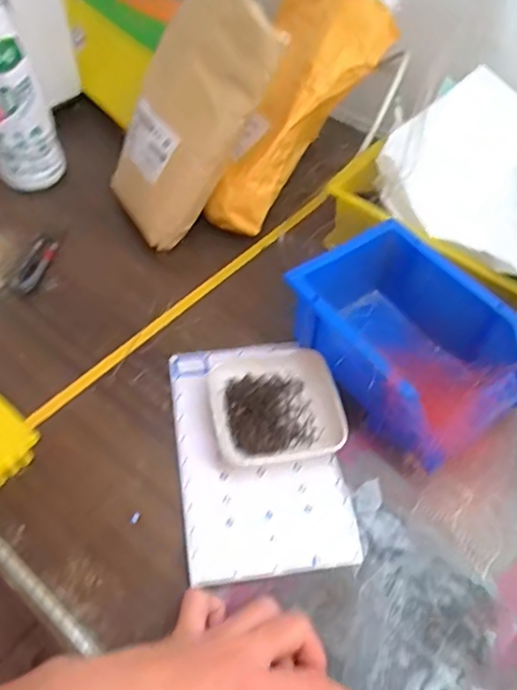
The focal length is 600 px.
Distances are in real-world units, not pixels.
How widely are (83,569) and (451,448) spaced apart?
26.8 cm

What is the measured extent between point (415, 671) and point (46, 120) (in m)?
0.596

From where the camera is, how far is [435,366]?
48.3 centimetres

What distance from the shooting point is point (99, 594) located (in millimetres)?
395

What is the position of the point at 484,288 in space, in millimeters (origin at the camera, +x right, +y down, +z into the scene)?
(175, -43, 468)

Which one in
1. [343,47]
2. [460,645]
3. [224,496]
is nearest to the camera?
[460,645]

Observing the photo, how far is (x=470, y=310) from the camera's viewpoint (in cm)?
47.5

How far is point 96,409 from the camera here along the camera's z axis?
1.585 ft

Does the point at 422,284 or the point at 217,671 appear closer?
the point at 217,671

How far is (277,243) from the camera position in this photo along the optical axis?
2.009ft

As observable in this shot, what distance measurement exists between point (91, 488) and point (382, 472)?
220 millimetres

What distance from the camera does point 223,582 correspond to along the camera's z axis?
0.393m

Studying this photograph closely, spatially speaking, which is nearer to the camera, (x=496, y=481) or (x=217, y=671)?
(x=217, y=671)

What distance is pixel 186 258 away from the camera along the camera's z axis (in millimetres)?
595

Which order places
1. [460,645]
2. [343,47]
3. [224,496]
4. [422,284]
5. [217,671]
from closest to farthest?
1. [217,671]
2. [460,645]
3. [224,496]
4. [422,284]
5. [343,47]

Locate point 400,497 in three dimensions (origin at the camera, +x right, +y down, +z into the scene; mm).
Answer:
(106, 114, 443)

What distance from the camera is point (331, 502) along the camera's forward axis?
1.425ft

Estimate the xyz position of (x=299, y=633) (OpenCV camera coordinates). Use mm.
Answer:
(24, 173, 352)

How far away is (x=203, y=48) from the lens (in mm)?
522

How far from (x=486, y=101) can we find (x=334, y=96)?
140 millimetres

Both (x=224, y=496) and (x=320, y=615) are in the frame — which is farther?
(x=224, y=496)

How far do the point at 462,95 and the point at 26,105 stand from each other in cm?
41.3

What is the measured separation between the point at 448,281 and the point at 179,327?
0.770 ft
